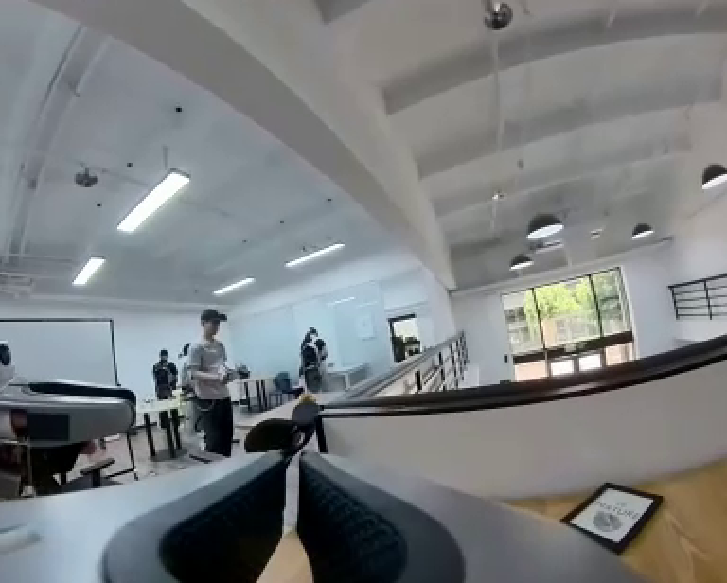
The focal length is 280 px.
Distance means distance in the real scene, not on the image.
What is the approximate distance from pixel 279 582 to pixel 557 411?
0.732 meters

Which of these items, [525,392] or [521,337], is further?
[521,337]

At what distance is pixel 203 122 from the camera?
2.606 m

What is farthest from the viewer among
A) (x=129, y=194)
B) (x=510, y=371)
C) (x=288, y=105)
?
(x=510, y=371)

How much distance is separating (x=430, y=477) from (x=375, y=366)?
5106mm

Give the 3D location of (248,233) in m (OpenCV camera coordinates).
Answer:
(-2.306, -1.232, 5.530)

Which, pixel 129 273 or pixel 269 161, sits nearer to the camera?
pixel 269 161

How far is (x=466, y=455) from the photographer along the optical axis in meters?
0.664

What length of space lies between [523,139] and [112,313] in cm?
822.3

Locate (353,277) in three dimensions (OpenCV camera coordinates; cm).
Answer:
(-21.4, -30.6, 614.6)

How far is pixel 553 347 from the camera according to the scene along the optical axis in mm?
6198

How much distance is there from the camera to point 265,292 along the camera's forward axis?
6.420 metres

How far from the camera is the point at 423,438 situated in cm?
71.4

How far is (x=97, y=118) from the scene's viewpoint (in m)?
1.879

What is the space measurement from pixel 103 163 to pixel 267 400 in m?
5.376

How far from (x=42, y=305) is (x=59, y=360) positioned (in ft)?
13.966

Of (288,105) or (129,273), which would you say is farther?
(129,273)

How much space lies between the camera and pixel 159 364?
4.369 metres

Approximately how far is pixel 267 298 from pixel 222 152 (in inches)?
148.77

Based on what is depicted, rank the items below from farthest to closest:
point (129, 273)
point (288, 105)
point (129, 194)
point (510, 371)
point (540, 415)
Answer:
point (510, 371), point (129, 273), point (129, 194), point (288, 105), point (540, 415)

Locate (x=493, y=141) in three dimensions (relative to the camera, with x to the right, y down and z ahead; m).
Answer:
(2.099, -2.356, 4.294)

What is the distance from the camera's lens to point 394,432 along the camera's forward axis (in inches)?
29.39

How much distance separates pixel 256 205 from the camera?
4.614 m
